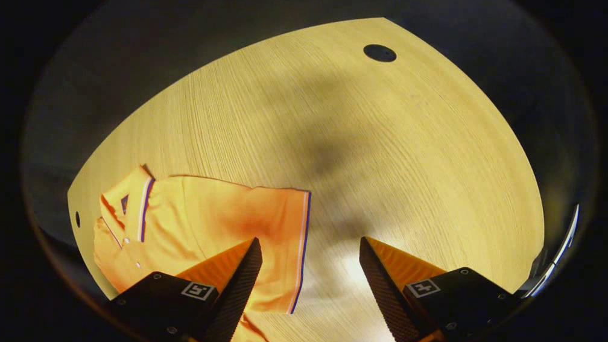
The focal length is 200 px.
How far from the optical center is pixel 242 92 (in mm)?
228

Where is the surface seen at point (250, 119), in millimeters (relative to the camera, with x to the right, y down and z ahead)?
(-63, -67, 214)

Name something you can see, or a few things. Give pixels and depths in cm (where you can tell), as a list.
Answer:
- orange polo shirt (207, 224): 18.3 cm
- collar (113, 210)
- wooden table (400, 152): 18.4 cm

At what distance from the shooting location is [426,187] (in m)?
0.171

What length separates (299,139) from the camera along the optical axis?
0.199 m

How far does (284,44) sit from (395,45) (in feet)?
0.604

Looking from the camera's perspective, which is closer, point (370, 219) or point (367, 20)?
point (370, 219)

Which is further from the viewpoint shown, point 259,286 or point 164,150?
point 164,150

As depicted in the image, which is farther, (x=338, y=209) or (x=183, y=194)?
(x=183, y=194)

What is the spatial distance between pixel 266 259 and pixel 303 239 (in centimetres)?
4.3

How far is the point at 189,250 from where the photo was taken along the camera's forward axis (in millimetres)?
177

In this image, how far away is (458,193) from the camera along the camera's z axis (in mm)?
164

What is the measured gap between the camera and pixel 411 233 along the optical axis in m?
0.162

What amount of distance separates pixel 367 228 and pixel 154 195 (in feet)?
0.852

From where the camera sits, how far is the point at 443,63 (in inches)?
8.30

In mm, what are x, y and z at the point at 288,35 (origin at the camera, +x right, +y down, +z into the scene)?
(-28, -260, 255)

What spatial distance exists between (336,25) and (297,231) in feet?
1.229

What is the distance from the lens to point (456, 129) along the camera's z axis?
0.598ft
